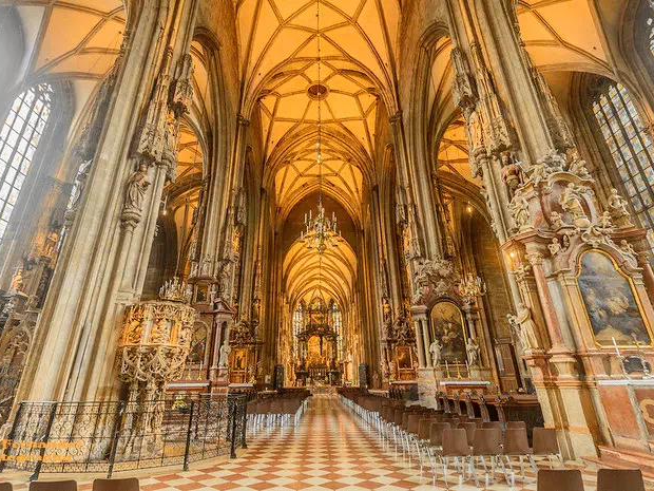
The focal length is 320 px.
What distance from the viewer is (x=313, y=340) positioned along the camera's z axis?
4478 cm

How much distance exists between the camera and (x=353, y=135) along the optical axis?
78.7 ft

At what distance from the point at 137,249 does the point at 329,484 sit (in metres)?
5.76

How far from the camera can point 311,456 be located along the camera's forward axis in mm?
5737

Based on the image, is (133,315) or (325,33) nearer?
(133,315)

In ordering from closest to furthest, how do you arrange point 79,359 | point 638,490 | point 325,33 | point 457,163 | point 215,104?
1. point 638,490
2. point 79,359
3. point 215,104
4. point 325,33
5. point 457,163

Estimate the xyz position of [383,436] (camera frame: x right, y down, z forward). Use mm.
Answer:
(1312, 4476, 7568)

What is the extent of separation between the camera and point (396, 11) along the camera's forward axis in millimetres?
16487

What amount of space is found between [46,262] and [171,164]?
21.6 ft

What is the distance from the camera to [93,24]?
12810 mm

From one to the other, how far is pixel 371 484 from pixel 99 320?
5428 millimetres

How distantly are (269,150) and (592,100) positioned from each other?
18.7m

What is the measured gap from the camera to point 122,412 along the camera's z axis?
4377 millimetres

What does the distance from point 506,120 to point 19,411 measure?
35.7 ft

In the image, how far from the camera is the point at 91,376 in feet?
18.3

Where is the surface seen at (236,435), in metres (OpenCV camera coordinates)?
(-1.91, 4.00, 6.71)

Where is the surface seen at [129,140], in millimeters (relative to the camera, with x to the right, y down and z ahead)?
(-4483, -2363, 7151)

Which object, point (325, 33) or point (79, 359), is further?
point (325, 33)

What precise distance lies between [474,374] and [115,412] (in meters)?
10.9

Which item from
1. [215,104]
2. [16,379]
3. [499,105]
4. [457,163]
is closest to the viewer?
[16,379]

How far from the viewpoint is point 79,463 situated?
4.65 meters

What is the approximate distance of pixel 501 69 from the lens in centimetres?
827

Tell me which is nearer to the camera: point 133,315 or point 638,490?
point 638,490
